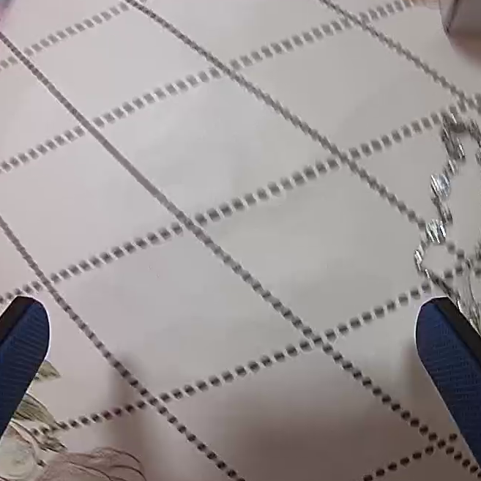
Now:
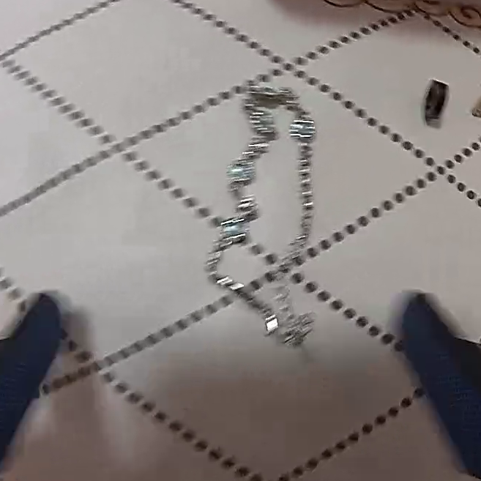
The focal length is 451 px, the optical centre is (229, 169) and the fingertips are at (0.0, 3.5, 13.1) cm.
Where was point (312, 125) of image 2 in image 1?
out of view
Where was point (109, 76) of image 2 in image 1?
[330, 96]
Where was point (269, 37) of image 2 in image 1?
[455, 76]
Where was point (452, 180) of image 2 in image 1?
out of view
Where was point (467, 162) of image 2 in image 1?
out of view
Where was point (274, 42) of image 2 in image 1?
[458, 80]
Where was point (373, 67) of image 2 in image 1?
out of view
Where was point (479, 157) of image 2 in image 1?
out of view
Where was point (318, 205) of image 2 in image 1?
out of view
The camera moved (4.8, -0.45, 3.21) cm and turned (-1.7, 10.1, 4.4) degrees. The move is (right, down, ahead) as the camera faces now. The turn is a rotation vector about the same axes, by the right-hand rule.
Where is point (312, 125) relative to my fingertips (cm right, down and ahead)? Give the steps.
In image 1: out of view, so can't triangulate
Depth by eye ≈ 14.5 cm
Right of the camera = (x − centre x) × depth / focal length = (312 − 229) × 14.5 / 451 = 2.7 cm
Down from the camera = (y − centre y) × depth / focal length = (125 − 169) × 14.5 / 451 = -1.4 cm
From the fingertips = (right, down, depth) − fingertips = (2.7, -1.4, 14.5) − (0.0, 3.5, 13.1) = (2.7, -4.9, 1.4) cm
Is that point where the fingertips would close? no
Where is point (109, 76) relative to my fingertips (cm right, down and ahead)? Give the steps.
In image 1: (330, 96)
Lens distortion: small
With the camera's turn undone = (330, 96) rotated by (1.7, -10.1, -4.4) degrees = (243, 80)
Shift in x = 243 − 109 = 134 px
Pixels from centre = 243 − 229 = 14 px
Depth = (focal length × move right − pixels from centre × move ahead) / shift = (451 × 4.8 − 14 × 3.21) / 134 = (2164.8 − 44.94) / 134 = 2119.86 / 134 = 15.8 cm
Right of the camera ≈ -4.4 cm
Down from the camera ≈ -3.4 cm
From the fingertips = (right, down, depth) − fingertips = (-4.4, -3.4, 15.8) − (0.0, 3.5, 13.1) = (-4.4, -6.9, 2.7) cm
Is that point where the fingertips would close? no
